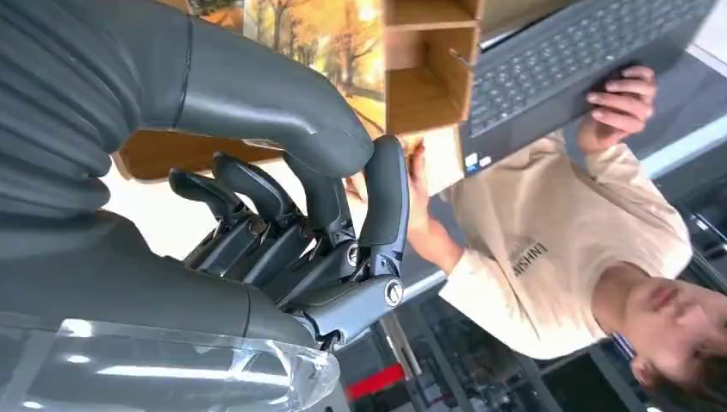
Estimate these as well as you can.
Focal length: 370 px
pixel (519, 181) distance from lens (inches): 32.5
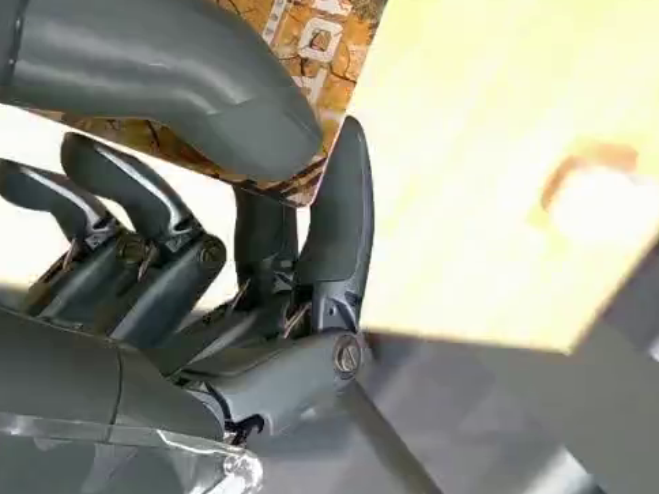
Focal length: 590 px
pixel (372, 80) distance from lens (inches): 9.6
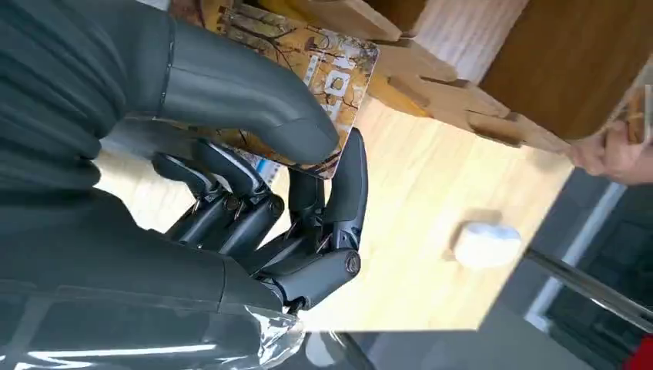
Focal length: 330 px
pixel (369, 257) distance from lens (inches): 11.4
